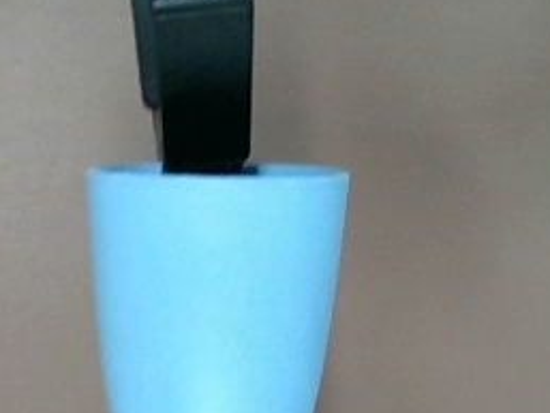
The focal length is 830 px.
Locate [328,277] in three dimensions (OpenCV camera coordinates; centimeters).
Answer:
(1.8, 2.6, 30.2)

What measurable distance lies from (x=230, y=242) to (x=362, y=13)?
622mm

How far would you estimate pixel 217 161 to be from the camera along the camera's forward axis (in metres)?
0.32

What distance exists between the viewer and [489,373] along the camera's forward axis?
643 millimetres

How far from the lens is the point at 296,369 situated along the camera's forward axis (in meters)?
0.30

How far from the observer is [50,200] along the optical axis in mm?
660

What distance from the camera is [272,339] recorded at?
288 mm

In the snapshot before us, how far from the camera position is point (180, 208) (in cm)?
27.7

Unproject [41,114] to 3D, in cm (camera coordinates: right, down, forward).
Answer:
(-20.0, -8.0, 71.2)

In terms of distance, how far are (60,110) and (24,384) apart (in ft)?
0.85

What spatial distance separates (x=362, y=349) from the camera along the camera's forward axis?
63.3 centimetres

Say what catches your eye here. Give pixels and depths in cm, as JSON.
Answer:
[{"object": "cup", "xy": [212, 330], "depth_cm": 28.1}]

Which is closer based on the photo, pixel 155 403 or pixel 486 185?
pixel 155 403

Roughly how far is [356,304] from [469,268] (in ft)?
0.34

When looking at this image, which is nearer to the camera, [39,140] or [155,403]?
[155,403]

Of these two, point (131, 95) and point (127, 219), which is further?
point (131, 95)

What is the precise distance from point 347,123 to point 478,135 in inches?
4.62

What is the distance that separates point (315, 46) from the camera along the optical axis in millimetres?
822
